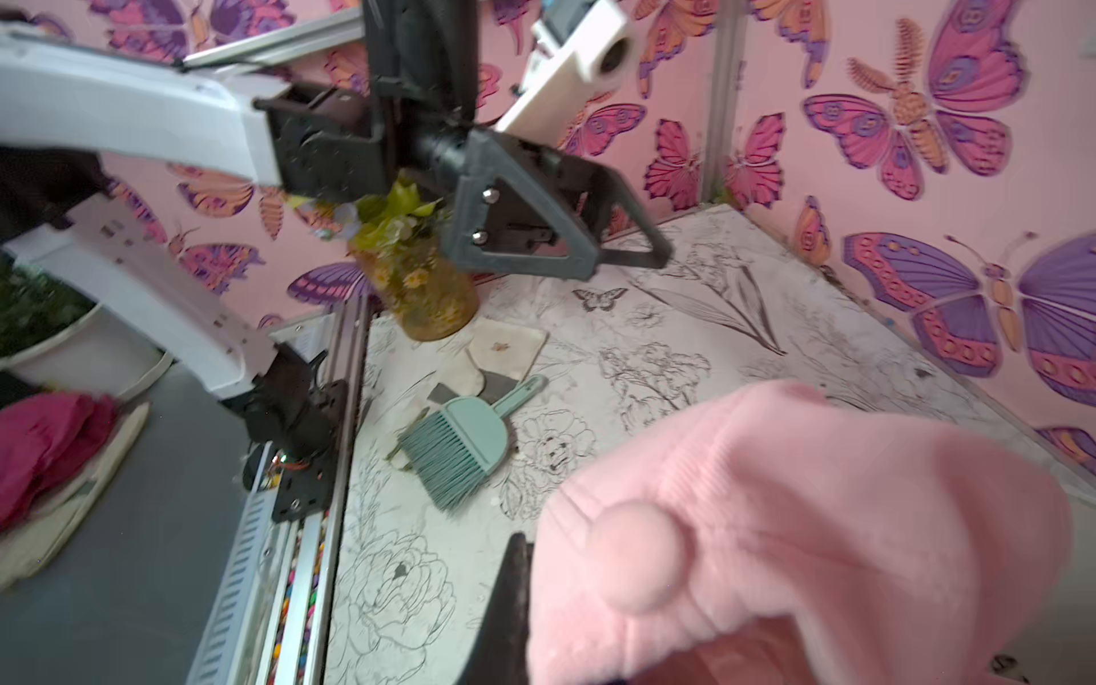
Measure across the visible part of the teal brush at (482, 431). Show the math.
Actual size: about 15.6 cm
Opposite edges: (419, 476), (527, 400)
Apparent size = sqrt((527 - 419)^2 + (476 - 400)^2) = 132 px
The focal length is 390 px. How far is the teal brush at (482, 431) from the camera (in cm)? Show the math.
Depth = focal length * actual size / apparent size = 390 * 15.6 / 132 = 46.1 cm
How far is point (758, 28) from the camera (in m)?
0.583
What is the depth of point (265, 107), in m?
0.237
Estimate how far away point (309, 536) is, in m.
0.450
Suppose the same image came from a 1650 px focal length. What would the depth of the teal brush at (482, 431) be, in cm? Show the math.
Depth = focal length * actual size / apparent size = 1650 * 15.6 / 132 = 195.0 cm
